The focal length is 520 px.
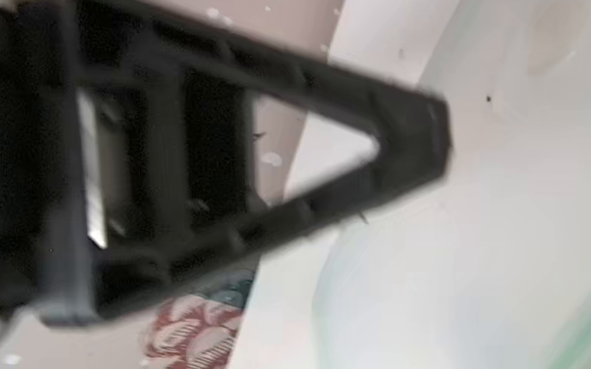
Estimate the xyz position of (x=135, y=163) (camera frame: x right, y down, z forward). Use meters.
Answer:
(-0.033, -0.004, 0.112)

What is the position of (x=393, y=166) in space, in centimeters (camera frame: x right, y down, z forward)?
(2.1, -0.3, 10.7)

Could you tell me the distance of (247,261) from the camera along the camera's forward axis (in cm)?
11.1

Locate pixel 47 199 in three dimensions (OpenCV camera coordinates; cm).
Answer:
(-4.8, 0.3, 10.6)

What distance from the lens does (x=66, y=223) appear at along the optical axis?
0.104 meters

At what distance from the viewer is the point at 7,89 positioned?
103 mm

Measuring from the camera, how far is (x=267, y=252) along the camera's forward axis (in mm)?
112

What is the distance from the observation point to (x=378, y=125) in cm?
10.4

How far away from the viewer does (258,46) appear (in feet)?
0.339

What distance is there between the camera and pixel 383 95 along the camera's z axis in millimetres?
103

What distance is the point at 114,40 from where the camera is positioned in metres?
0.108

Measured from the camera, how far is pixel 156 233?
11.1 centimetres
